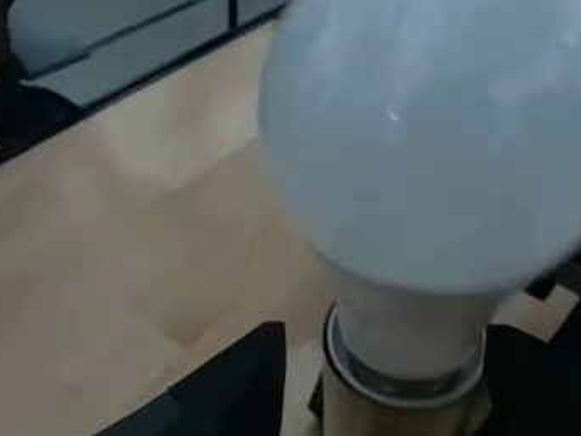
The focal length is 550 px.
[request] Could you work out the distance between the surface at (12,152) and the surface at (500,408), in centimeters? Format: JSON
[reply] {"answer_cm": 35.5}
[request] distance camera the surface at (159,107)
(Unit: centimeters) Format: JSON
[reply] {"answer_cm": 40.0}
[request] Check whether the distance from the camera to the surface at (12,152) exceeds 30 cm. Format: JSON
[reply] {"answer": true}
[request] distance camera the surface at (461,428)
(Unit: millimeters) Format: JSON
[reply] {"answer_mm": 138}
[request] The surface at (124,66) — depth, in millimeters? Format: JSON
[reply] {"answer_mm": 475}
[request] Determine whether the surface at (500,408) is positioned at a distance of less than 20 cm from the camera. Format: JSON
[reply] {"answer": true}
